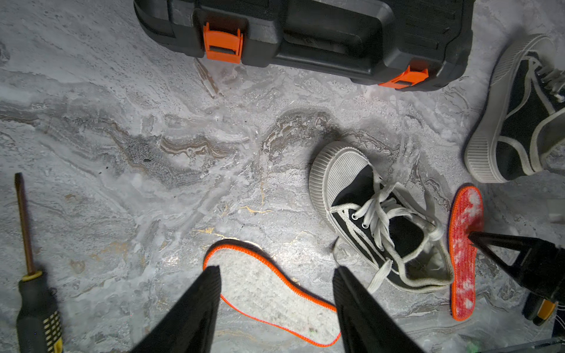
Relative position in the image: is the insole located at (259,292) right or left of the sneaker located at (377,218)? left
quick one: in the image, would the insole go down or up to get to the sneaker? up
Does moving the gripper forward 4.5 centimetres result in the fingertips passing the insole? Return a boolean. false
